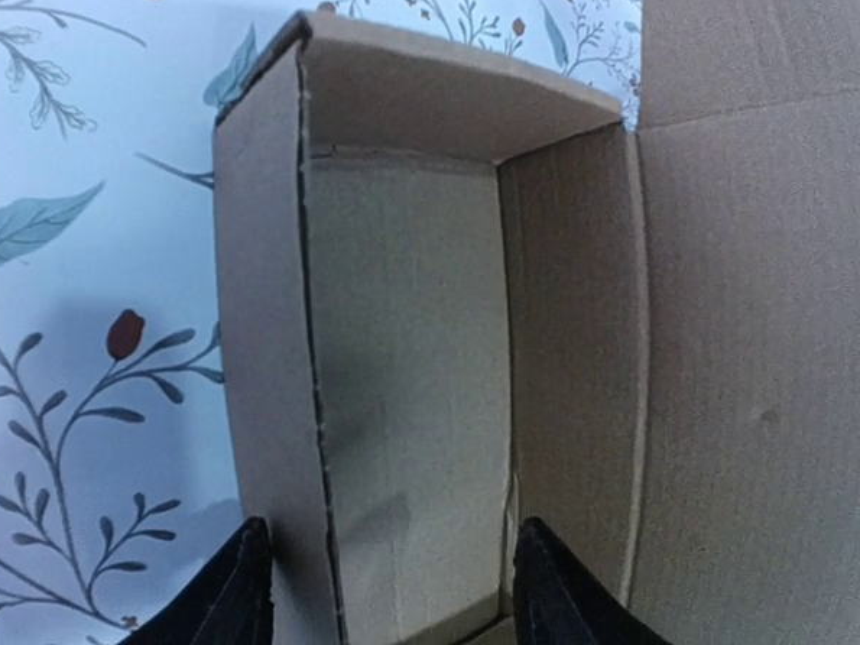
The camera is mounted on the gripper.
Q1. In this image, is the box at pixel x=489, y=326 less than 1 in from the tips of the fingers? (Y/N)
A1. N

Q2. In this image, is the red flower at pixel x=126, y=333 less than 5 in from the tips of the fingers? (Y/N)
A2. Y

